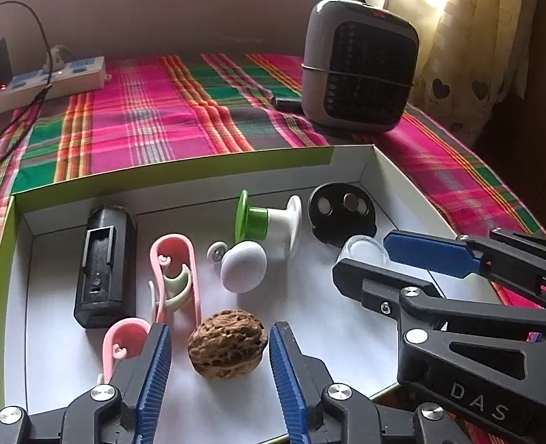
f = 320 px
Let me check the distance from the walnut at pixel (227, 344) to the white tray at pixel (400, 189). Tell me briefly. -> About 0.157 m apart.
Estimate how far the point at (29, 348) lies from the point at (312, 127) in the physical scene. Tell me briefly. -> Around 0.290 m.
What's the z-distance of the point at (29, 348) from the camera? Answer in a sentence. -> I'd estimate 0.106 m.
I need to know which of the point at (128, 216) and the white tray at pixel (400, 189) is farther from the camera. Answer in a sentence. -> My answer is the white tray at pixel (400, 189).
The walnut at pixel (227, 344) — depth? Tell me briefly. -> Roughly 0.108 m from the viewpoint.
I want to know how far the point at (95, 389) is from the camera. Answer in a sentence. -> It's 0.067 m away.
